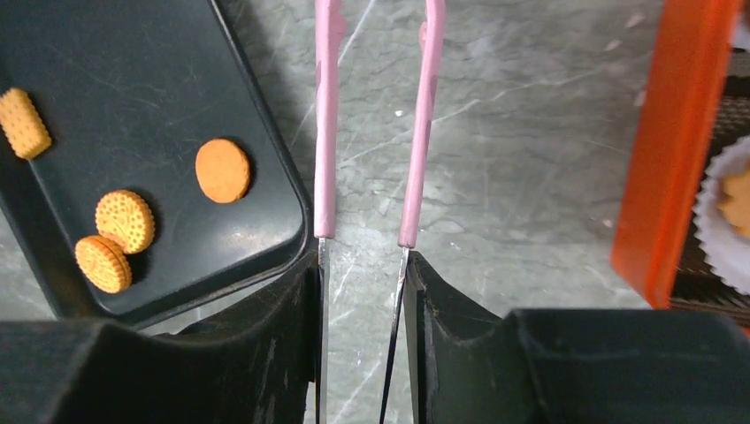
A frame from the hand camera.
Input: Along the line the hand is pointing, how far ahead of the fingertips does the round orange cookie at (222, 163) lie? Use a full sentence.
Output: The forward offset of the round orange cookie at (222, 163) from the gripper's fingertips along the gripper's pointing direction is 0.11 metres.
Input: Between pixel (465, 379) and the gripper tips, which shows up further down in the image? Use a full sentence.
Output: Pixel (465, 379) is further down in the image.
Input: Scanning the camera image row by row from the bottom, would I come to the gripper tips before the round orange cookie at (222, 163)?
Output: Yes.
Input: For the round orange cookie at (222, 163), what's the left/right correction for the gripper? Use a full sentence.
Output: The off-center distance of the round orange cookie at (222, 163) from the gripper centerline is 0.10 metres left.
